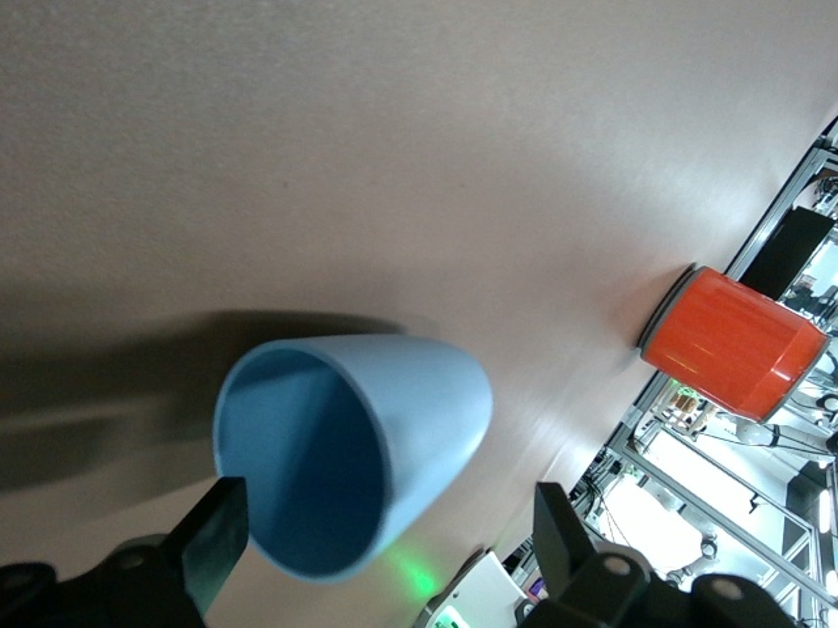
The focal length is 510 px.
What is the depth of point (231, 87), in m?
0.119
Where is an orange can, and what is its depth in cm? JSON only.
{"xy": [716, 336], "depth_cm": 71.3}
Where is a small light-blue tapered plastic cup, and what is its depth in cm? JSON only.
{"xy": [347, 432], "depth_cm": 21.9}
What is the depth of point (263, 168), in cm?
13.9
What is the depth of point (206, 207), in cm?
13.2
